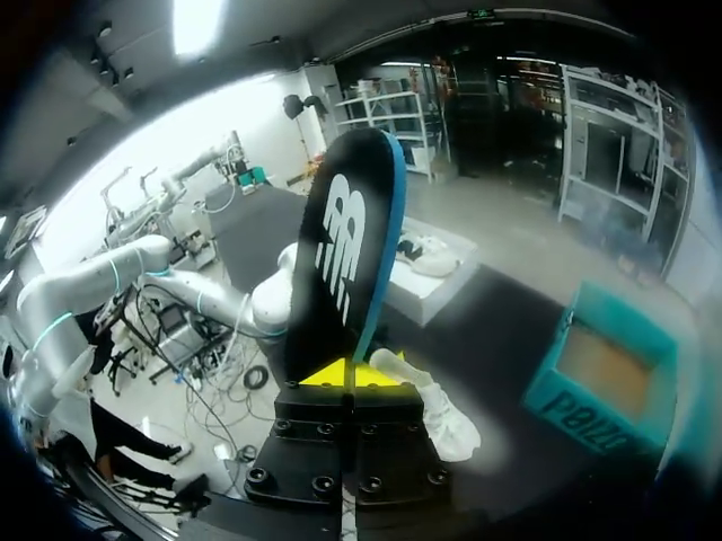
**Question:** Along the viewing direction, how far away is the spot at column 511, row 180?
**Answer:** about 294.5 centimeters

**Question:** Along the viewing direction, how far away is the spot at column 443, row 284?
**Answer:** about 55.9 centimeters

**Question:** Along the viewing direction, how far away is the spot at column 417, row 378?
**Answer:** about 40.0 centimeters

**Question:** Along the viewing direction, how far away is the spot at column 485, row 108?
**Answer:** about 348.1 centimeters

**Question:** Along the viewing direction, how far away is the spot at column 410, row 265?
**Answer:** about 77.8 centimeters

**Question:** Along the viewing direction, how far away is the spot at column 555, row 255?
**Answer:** about 165.7 centimeters

